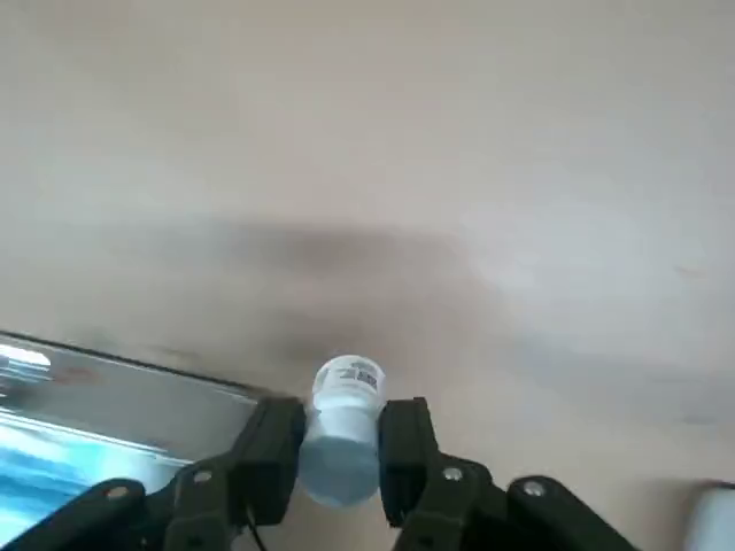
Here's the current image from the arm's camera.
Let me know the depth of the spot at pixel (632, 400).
0.311 m.
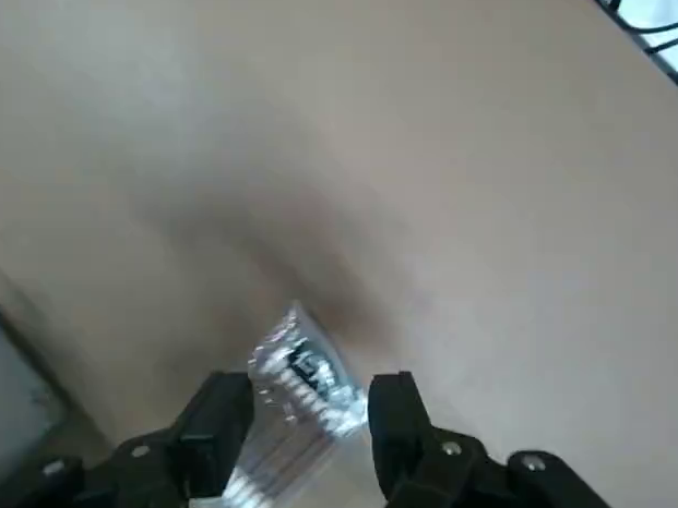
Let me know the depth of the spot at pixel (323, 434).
0.233 m.
